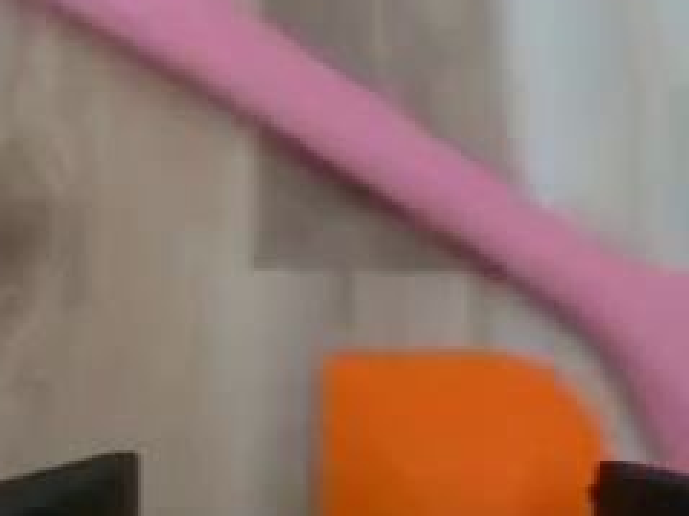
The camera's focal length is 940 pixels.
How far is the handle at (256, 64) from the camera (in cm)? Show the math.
True size ~ 1.4 cm
Endpoints: (230, 106), (277, 33)
Size in the image = sqrt((277 - 230)**2 + (106 - 33)**2) = 87 px
Depth = focal length * true size / size in the image = 940 * 1.4 / 87 = 15.1 cm
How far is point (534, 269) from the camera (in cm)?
12.9
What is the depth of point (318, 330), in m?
0.131
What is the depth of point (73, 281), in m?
0.135
